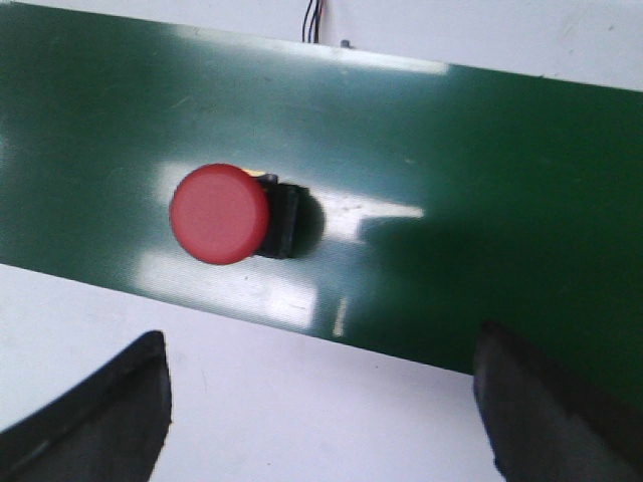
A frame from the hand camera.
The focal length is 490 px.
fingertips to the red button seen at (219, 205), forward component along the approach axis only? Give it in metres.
about 0.077 metres
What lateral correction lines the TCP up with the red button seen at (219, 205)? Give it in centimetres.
left: 4.0 centimetres
